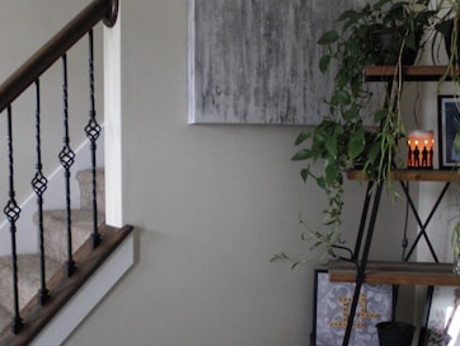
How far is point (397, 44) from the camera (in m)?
2.088
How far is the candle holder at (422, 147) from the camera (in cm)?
218.8
